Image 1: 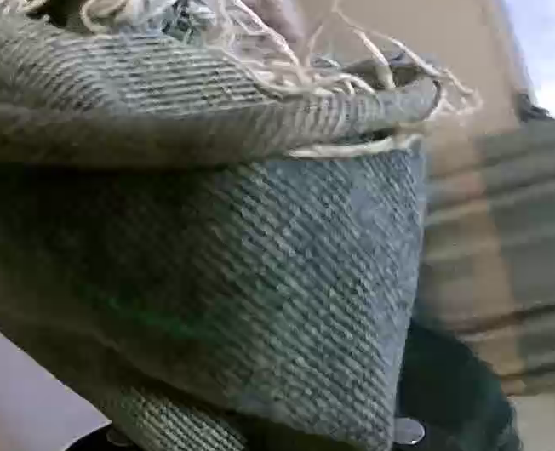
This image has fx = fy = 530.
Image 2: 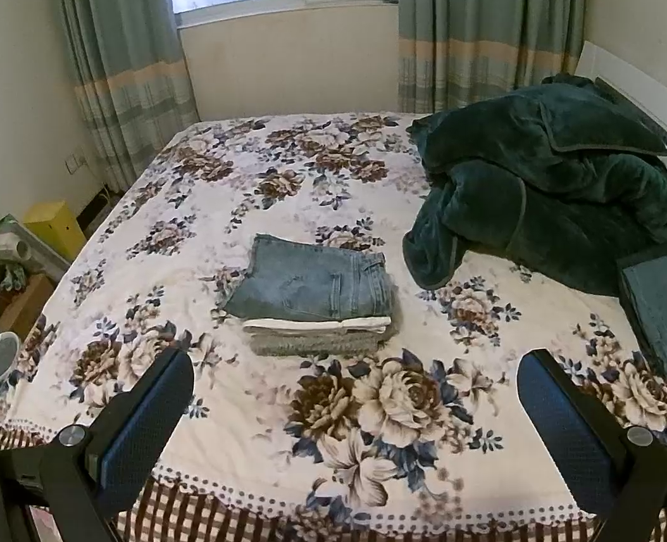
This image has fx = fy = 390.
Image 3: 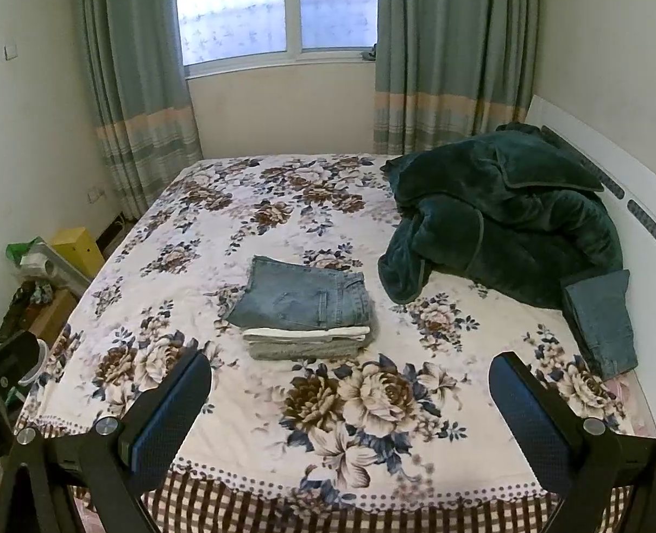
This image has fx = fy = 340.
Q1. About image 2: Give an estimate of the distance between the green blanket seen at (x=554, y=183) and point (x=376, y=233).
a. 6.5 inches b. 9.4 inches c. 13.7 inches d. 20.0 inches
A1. d. 20.0 inches

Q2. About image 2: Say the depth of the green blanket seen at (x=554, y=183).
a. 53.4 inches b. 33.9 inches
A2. b. 33.9 inches

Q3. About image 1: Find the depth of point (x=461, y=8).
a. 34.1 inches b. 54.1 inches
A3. b. 54.1 inches

